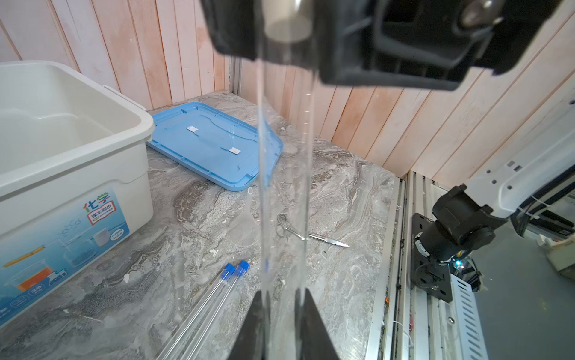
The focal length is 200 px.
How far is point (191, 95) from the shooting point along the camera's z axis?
69.5 centimetres

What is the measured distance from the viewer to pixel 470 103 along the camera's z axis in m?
0.54

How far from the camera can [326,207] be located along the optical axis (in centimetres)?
46.6

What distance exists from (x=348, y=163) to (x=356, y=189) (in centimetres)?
10.8

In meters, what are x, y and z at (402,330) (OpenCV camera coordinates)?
(0.188, 0.211, 0.313)

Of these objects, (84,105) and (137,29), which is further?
(137,29)

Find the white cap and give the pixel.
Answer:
(289, 23)

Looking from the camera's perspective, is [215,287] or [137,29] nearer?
[215,287]

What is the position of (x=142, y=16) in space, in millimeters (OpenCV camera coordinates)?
(-334, -379, 483)

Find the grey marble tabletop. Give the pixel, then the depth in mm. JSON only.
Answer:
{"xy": [342, 203], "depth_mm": 487}

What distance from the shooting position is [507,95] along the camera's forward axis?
49.8 cm

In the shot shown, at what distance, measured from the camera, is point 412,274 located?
0.38 metres

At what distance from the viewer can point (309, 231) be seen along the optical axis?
0.41 meters

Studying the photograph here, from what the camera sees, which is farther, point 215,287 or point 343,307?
point 343,307

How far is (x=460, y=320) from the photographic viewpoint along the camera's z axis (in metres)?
0.34

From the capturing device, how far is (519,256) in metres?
0.49

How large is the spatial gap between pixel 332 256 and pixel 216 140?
1.300ft

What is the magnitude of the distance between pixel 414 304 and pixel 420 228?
17.4 centimetres

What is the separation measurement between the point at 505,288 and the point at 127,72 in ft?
3.17
